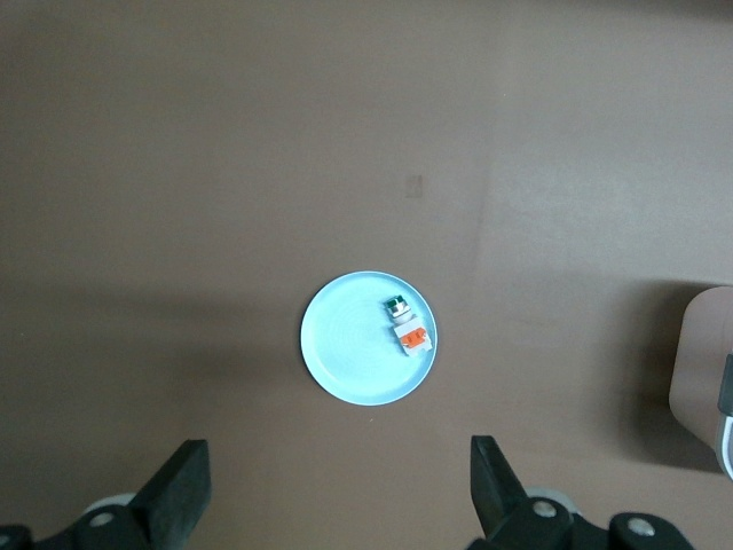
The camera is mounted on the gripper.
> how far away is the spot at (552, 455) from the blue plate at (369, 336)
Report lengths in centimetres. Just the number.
30.5
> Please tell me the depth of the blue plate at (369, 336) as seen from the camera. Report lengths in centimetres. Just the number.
61.4
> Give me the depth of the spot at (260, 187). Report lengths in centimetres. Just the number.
60.5
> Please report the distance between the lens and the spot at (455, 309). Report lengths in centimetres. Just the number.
60.7
